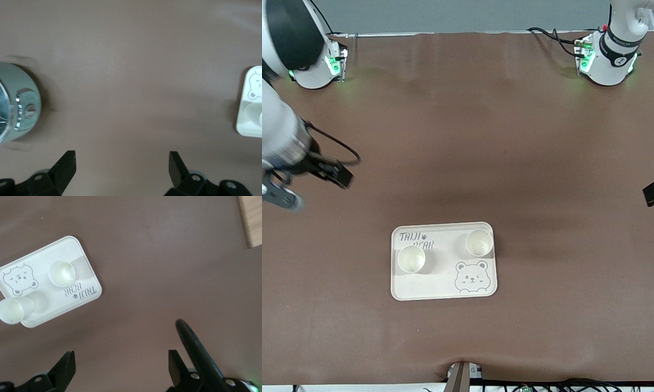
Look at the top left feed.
How much should the claw move across and up or down to aim at the pot at (16,89)? Answer in a sentence.
The alignment correction needed for the pot at (16,89) in the gripper frame is 29.3cm to the left and 6.6cm up.
How far in front of the end effector tip, along its axis, is the pot at (16,89)? Answer in a sentence.
Projected onto the approach axis, the distance from the fingertips to the pot at (16,89) comes to 25.4cm.
